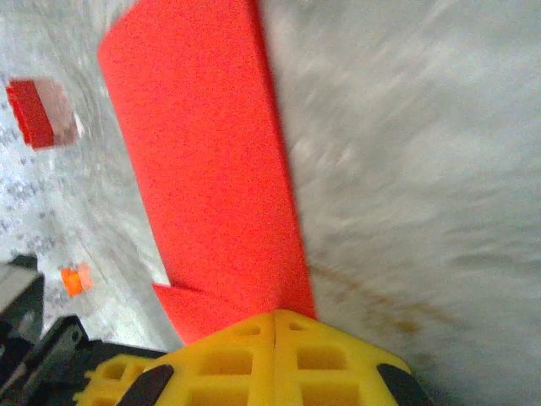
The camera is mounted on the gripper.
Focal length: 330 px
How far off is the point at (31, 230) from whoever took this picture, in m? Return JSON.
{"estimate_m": 0.662}
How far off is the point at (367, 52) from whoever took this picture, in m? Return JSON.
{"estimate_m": 0.053}
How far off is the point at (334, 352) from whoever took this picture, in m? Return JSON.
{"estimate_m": 0.071}
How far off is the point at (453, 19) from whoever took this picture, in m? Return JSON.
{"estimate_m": 0.043}
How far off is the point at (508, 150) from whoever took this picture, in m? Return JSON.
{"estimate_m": 0.042}
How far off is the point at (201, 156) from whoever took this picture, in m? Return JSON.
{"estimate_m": 0.099}
